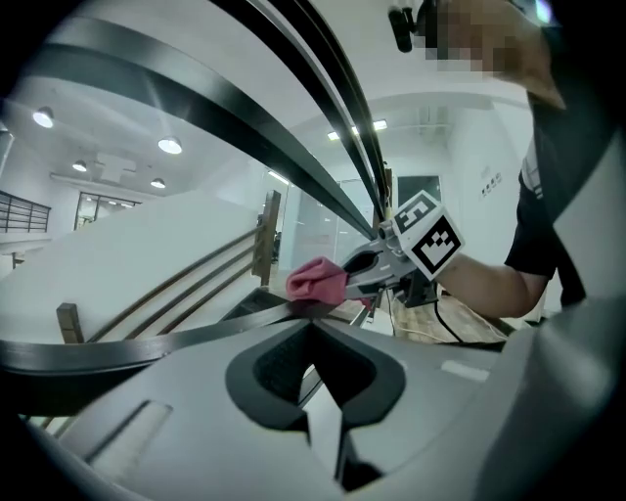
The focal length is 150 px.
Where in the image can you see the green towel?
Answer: Can't see any green towel.
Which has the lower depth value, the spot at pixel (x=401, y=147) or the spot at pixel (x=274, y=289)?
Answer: The spot at pixel (x=274, y=289).
